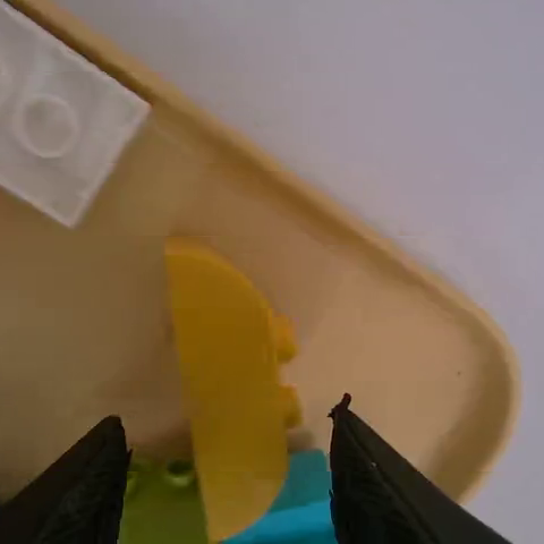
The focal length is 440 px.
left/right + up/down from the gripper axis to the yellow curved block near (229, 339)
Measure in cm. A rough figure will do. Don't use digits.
left by zero centimetres / up by two centimetres
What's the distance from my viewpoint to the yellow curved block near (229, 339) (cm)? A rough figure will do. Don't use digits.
nine centimetres
